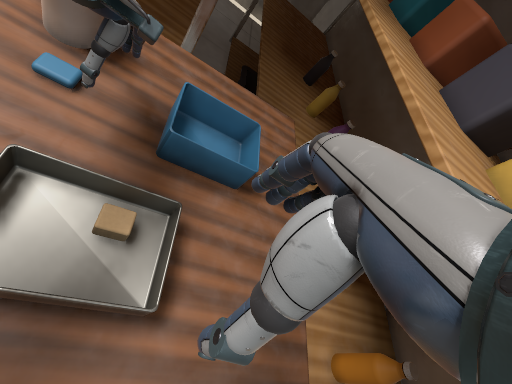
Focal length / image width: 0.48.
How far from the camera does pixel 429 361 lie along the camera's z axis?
0.868m

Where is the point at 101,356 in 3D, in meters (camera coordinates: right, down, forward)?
(-0.185, 0.197, 0.307)

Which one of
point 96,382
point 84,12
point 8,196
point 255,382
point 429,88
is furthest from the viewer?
point 429,88

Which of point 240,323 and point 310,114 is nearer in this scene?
point 240,323

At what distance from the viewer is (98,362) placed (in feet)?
0.994

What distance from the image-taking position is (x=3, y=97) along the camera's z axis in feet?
1.211

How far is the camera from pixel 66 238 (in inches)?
13.19

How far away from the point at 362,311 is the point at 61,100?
3.541 feet

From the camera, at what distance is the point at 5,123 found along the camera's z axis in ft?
1.169

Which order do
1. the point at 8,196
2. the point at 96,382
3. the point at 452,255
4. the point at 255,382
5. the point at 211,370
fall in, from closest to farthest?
the point at 452,255, the point at 96,382, the point at 8,196, the point at 211,370, the point at 255,382

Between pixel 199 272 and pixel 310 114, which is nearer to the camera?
pixel 199 272

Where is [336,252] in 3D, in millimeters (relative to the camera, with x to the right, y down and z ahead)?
(25, 18, 78)

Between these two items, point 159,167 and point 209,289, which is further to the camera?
point 159,167

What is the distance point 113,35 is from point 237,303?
16.87 inches

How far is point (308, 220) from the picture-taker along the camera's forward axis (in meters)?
0.084

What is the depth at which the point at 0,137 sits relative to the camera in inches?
13.60

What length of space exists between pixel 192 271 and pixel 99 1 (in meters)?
0.363

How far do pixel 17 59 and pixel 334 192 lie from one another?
1.810 ft

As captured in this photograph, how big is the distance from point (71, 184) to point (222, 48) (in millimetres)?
2327

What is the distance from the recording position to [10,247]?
0.983 feet

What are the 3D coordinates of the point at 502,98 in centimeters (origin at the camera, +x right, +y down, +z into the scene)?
(57.7, -21.9, 60.1)

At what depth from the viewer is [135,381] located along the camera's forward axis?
0.315m
